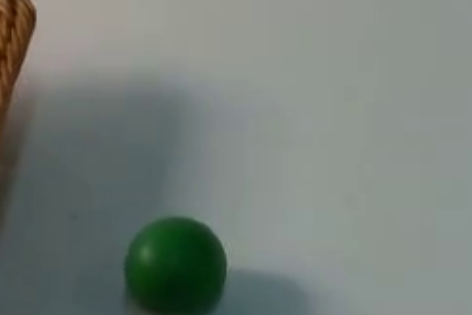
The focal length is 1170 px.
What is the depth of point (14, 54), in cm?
55.7
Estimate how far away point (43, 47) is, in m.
0.649
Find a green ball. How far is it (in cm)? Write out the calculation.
Pixel: (177, 258)
Opposite edges: (125, 270), (225, 270)
Span in the image = 225 - 125 = 100 px
Physical span ≈ 4.2 cm
Distance from the camera = focal length × physical span / span in the image = 1170 × 4.2 / 100 = 49.1 cm
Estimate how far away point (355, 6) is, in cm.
65.8
